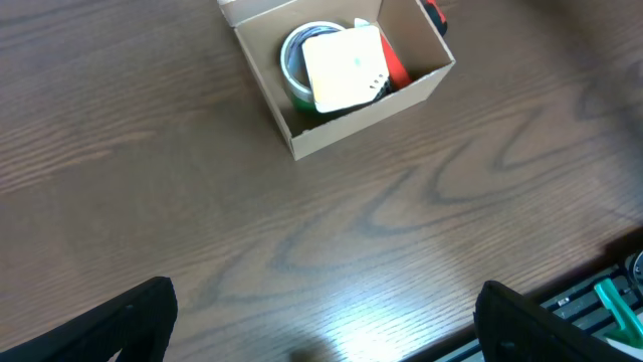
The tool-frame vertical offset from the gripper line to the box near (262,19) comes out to 2.9 inches up.
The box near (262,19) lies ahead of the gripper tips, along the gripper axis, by 12.5 inches.
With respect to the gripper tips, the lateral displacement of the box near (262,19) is 2.6 inches left.
